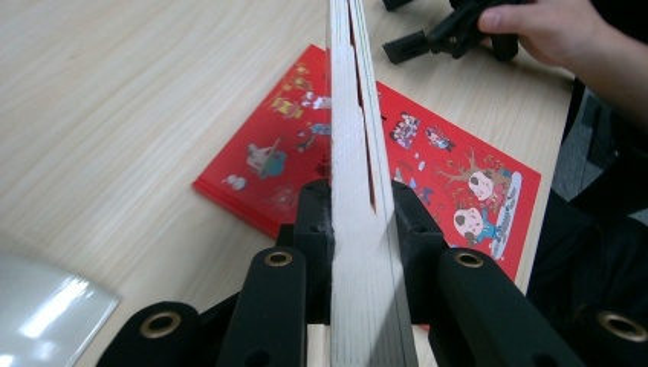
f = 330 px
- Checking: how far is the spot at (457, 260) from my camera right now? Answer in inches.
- 2.8 in
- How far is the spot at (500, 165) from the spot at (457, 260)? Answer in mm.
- 261 mm
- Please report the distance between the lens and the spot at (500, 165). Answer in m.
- 0.295 m
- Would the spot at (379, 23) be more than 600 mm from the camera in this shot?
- nope
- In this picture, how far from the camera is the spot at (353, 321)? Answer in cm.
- 6.8 cm
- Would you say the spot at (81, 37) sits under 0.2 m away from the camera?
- nope
